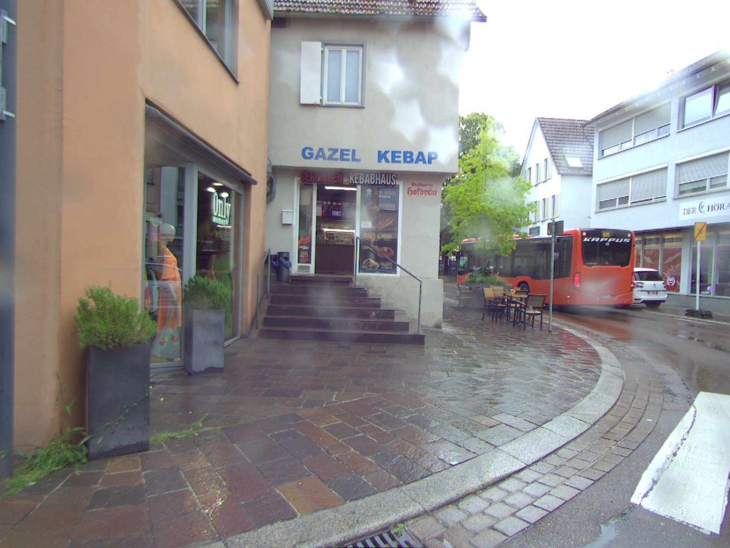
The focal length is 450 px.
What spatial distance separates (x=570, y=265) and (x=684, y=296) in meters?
7.21

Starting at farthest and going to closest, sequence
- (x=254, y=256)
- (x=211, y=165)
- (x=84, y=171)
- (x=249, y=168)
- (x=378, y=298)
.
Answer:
(x=378, y=298) > (x=254, y=256) > (x=249, y=168) > (x=211, y=165) > (x=84, y=171)

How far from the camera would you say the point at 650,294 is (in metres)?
17.6

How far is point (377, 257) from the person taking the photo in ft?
34.5

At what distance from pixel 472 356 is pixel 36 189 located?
5.97 m

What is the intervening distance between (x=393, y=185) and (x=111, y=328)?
778cm

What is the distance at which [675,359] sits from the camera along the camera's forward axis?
783cm

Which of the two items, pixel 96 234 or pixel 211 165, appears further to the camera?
pixel 211 165

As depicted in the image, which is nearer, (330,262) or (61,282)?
(61,282)

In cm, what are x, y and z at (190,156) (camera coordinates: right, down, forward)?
(-227, -147, 595)

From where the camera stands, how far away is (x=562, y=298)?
16.2 metres

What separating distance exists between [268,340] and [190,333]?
263 centimetres

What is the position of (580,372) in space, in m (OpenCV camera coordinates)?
(7.50, 3.29, 15.44)

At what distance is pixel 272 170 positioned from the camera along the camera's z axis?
34.2ft

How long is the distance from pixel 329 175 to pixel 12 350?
7.75m

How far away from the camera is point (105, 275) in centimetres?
392

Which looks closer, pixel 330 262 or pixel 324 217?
pixel 330 262

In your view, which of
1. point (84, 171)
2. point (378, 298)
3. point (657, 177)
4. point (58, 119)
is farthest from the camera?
point (657, 177)

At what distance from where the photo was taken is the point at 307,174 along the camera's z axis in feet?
33.9

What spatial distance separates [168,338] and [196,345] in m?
0.55

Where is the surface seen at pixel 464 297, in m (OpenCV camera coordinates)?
(3.57, 0.79, 16.05)

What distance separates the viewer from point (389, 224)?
10.4m

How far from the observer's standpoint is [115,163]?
4.09 metres
